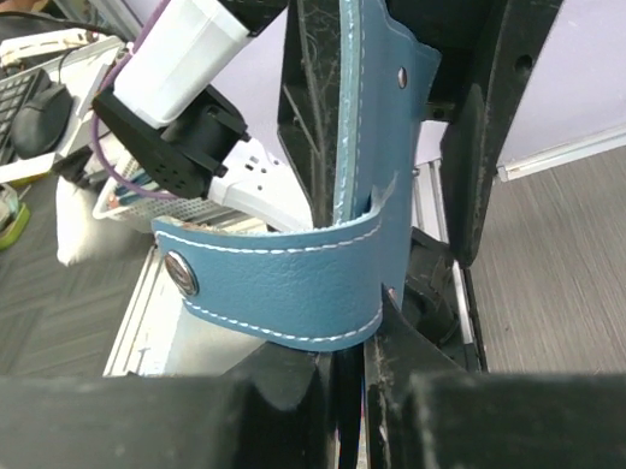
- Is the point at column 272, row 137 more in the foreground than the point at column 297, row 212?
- Nope.
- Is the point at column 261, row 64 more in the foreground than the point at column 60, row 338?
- Yep.
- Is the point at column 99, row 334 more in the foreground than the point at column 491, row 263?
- Nope.
